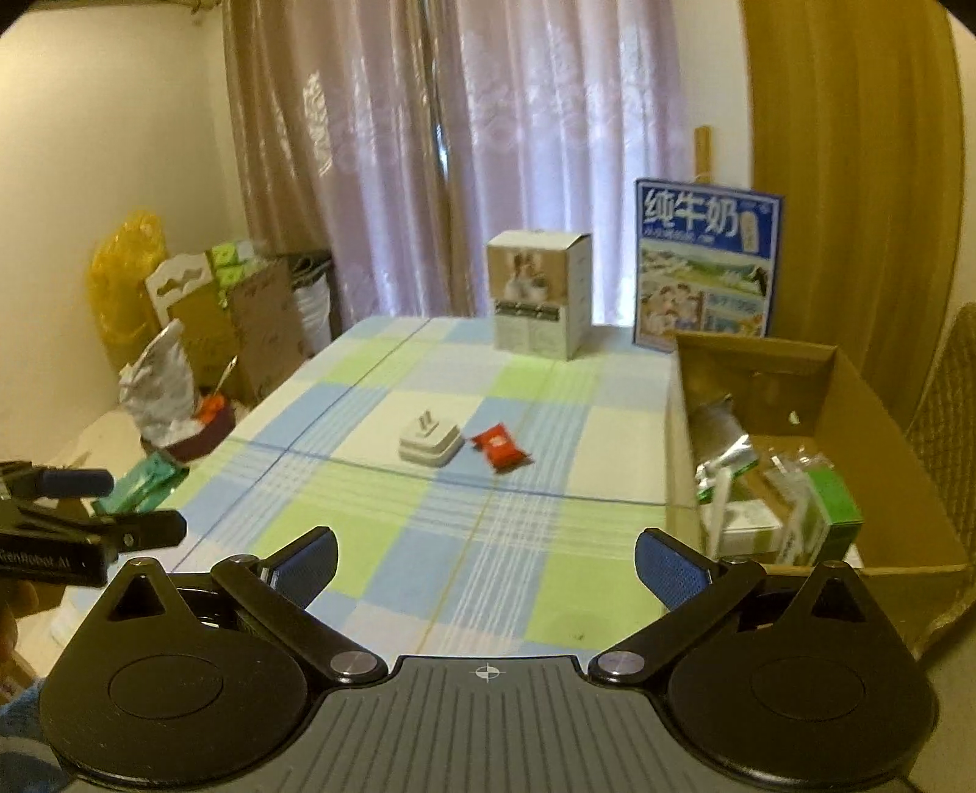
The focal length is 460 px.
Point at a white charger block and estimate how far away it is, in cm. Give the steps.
Position in the image: (429, 446)
Edge pixels: (410, 462), (450, 423)
Size in the image = √((450 - 410)² + (462 - 423)²) = 56 px
Real size ≈ 6.5 cm
Depth = focal length × real size / size in the image = 460 × 6.5 / 56 = 53.4 cm
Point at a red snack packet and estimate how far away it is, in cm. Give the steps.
Position in the image: (501, 448)
Edge pixels: (484, 431), (516, 469)
Size in the image = √((516 - 484)² + (469 - 431)²) = 50 px
Real size ≈ 5.8 cm
Depth = focal length × real size / size in the image = 460 × 5.8 / 50 = 53.4 cm
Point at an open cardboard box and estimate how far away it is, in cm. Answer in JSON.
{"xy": [872, 442], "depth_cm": 32.0}
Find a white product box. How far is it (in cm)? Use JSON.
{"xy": [539, 293], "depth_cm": 65.8}
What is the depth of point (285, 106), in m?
1.428
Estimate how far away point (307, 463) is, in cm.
53.9
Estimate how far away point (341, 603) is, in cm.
36.1
